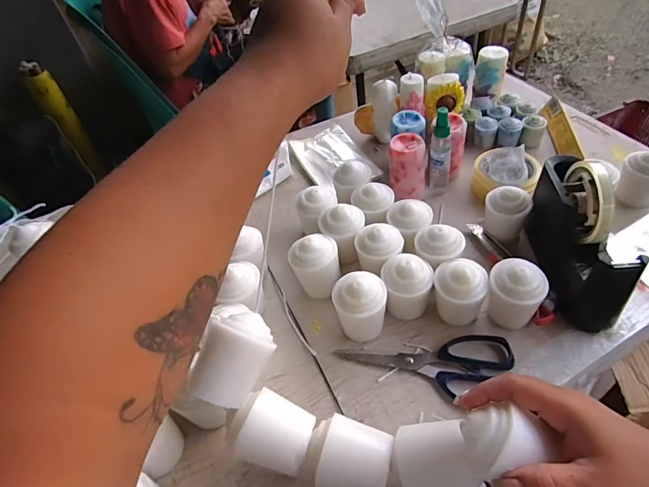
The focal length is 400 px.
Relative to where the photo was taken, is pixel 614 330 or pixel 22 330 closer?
pixel 22 330

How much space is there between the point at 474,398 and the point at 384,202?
282 millimetres

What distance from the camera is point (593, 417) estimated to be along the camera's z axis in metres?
0.251

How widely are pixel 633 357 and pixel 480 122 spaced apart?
0.404 meters

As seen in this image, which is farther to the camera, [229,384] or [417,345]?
[417,345]

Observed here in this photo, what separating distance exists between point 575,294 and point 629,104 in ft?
4.983

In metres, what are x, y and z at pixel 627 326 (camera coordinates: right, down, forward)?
(0.329, 0.090, 0.400)

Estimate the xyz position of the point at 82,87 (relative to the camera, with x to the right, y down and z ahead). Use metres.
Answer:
(-1.048, -0.689, 1.849)

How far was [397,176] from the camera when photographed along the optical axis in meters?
0.558

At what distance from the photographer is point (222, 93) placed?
0.217 metres

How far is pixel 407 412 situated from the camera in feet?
1.285

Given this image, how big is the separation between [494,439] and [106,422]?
23.3 cm

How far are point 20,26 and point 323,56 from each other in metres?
1.986

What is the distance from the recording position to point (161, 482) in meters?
0.386

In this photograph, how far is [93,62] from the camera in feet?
5.986

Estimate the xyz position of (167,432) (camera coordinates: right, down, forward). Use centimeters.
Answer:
(-14.5, 17.7, 40.2)

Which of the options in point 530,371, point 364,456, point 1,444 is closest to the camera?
point 1,444

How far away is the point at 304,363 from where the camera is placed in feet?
1.452

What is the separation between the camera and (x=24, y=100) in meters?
1.759

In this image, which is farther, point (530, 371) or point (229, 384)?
point (530, 371)

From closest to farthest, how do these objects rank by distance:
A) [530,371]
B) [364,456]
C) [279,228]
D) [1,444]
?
[1,444]
[364,456]
[530,371]
[279,228]

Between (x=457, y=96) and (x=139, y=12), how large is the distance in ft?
3.260

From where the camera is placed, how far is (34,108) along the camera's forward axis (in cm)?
175.1
